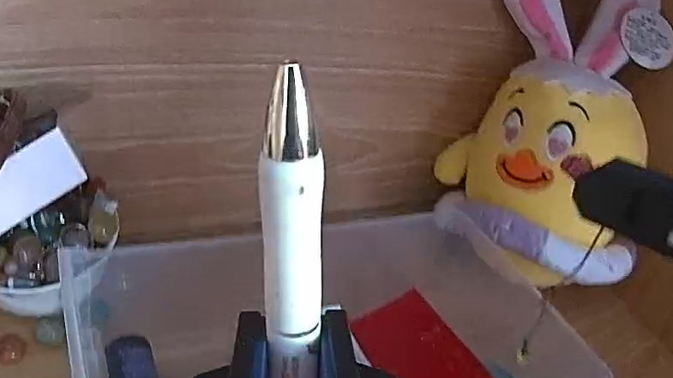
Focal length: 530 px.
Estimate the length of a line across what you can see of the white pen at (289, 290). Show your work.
Actual size ~ 1.1 cm
Opposite edges: (264, 290), (322, 290)
Size in pixels = 322 - 264 = 58 px
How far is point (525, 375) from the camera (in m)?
0.292
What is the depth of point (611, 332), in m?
0.378
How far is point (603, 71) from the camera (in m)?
0.358
